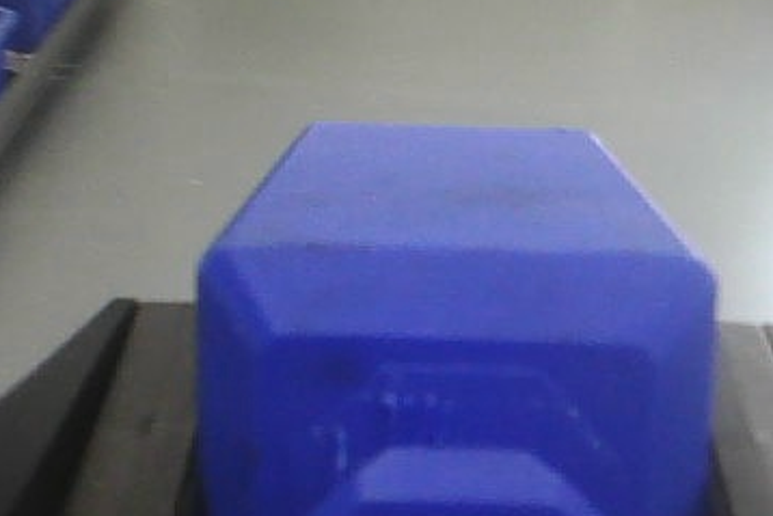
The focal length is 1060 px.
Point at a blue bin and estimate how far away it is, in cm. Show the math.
Location: (456, 320)
Edges: (199, 425), (709, 425)
Apparent size = 709 - 199 = 510 px
Physical size ~ 4.1 cm
Depth = focal length * physical size / apparent size = 1060 * 4.1 / 510 = 8.5 cm
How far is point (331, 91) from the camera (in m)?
2.432
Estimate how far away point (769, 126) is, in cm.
240.8
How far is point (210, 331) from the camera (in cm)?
8.5
